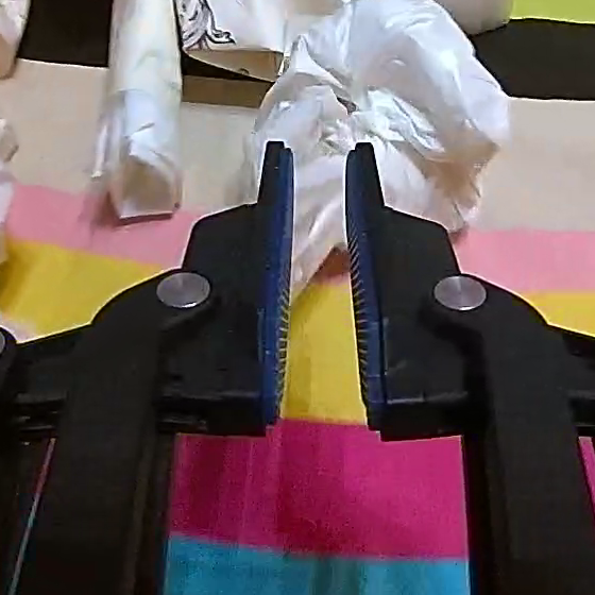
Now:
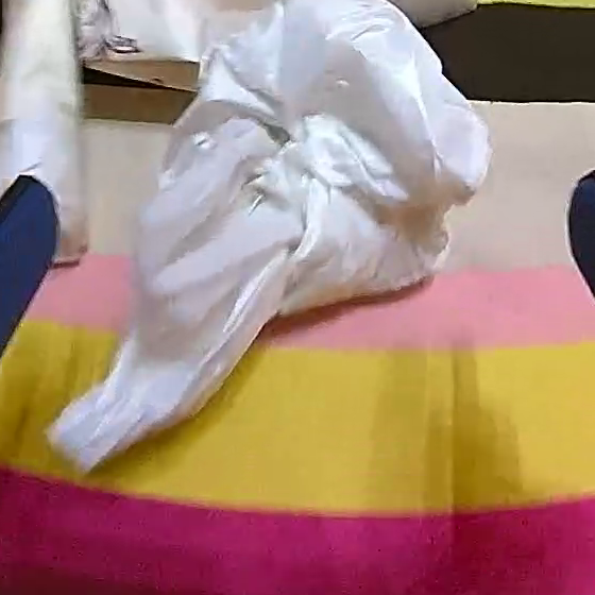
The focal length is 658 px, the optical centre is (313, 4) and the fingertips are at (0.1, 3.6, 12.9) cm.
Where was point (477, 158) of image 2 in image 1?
[500, 122]
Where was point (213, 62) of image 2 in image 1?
[296, 47]
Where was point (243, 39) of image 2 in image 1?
[321, 29]
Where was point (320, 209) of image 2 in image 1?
[379, 159]
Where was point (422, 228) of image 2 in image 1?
[458, 183]
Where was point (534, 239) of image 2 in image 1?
[550, 209]
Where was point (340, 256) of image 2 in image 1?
[393, 200]
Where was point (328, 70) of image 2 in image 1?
[386, 52]
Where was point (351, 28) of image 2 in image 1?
[404, 19]
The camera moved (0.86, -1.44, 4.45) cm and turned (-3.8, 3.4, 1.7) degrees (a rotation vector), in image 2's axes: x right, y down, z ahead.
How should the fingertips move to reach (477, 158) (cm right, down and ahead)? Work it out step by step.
Match in image 1: (500, 122)
Lens distortion: small
Without the rotation = (500, 122) rotated by (3.8, -3.4, -1.7) degrees = (460, 71)
Shift in y = 71 - 158 = -87 px
Pixels from centre = 71 - 4 = 67 px
Depth = (focal length * move down - pixels from centre * move ahead) / shift = (658 * (-1.44) - 67 * 4.45) / (-87) = (-947.52 - 298.15) / (-87) = -1245.67 / (-87) = 14.3 cm
Right of the camera ≈ 3.8 cm
Down from the camera ≈ 3.5 cm
From the fingertips = (right, down, depth) - fingertips = (3.8, 3.5, 14.3) - (0.1, 3.6, 12.9) = (3.7, -0.1, 1.4) cm
Between the fingers? maybe
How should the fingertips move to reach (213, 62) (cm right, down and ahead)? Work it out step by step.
Match in image 1: (296, 47)
Lens distortion: small
Without the rotation = (296, 47) rotated by (3.8, -3.4, -1.7) degrees = (258, 4)
Shift in y = 4 - 62 = -58 px
Pixels from centre = 4 - 4 = 0 px
Depth = (focal length * move down - pixels from centre * move ahead) / shift = (658 * (-1.44) - 0 * 4.45) / (-58) = (-947.52 - 0) / (-58) = -947.52 / (-58) = 16.3 cm
Right of the camera = (x - centre x) * depth / focal length = (213 - 313) * 16.3 / 658 = -2.5 cm
Down from the camera = (y - centre y) * depth / focal length = (62 - 4) * 16.3 / 658 = 1.4 cm
From the fingertips = (right, down, depth) - fingertips = (-2.5, 1.4, 16.3) - (0.1, 3.6, 12.9) = (-2.6, -2.2, 3.4) cm
Between the fingers? no
